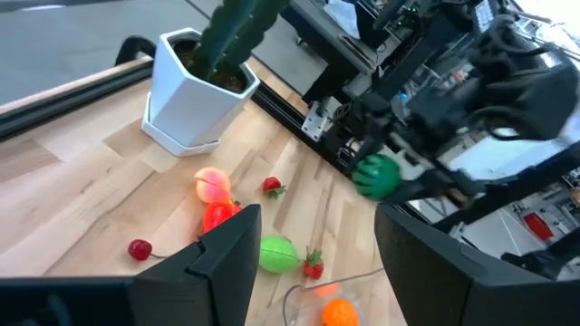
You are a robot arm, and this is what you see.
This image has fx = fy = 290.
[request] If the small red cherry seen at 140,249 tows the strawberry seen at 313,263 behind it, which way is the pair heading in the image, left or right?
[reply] Left
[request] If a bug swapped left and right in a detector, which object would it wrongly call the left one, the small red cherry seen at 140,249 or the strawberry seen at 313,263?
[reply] The strawberry
